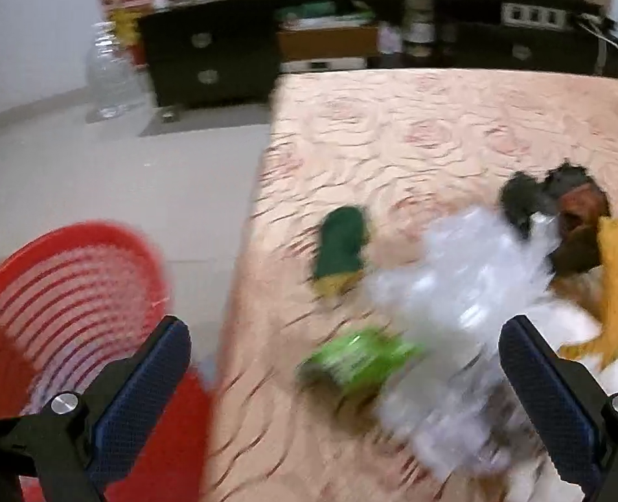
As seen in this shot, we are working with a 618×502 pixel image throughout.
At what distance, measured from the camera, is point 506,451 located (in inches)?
6.03

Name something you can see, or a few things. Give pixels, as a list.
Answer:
- red mesh basket [51,300]

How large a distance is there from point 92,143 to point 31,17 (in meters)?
0.973

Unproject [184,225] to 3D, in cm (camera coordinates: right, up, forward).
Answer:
(-32.2, 6.1, 99.7)

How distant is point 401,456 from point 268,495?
7.4 cm

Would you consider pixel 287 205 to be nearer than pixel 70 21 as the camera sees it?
Yes

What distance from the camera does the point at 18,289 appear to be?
0.259 metres

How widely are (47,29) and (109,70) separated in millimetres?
612

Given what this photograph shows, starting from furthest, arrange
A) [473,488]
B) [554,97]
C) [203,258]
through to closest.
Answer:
[203,258]
[554,97]
[473,488]

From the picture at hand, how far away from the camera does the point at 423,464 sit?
0.187 meters

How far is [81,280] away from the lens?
28.3 centimetres

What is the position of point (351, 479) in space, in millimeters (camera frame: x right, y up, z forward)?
(20, -122, 188)

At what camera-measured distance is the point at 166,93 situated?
4.375 feet

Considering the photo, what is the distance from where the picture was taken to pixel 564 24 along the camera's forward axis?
102.6 cm

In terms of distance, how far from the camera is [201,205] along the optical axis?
1052 millimetres

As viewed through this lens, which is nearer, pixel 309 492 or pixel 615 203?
pixel 309 492

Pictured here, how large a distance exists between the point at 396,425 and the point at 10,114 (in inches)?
105.66

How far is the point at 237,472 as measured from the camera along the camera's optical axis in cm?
19.5
